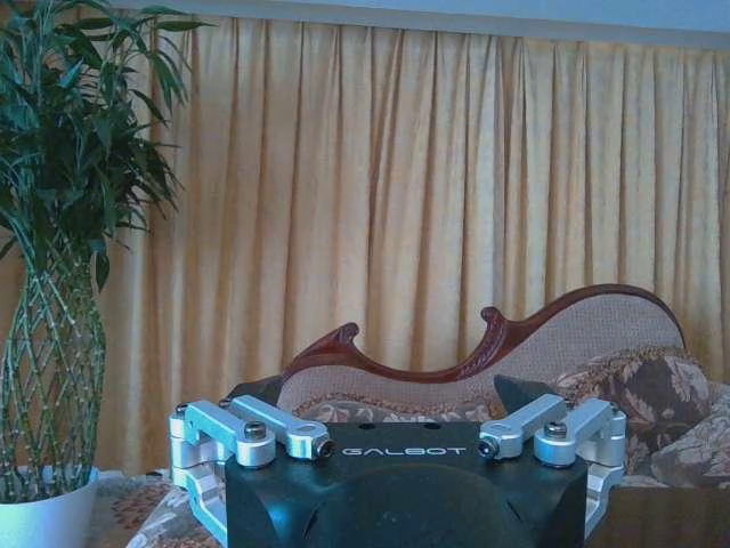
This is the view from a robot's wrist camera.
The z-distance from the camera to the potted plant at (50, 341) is 155 centimetres.
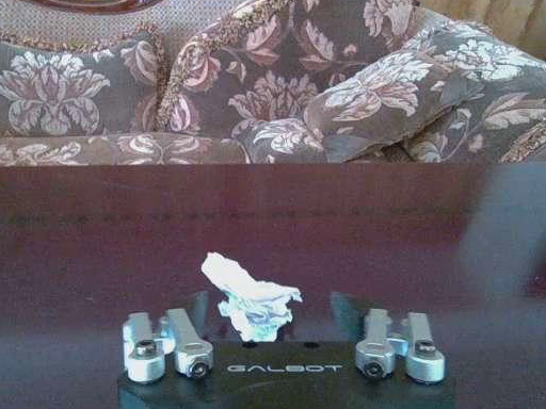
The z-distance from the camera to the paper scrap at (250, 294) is 22 centimetres.
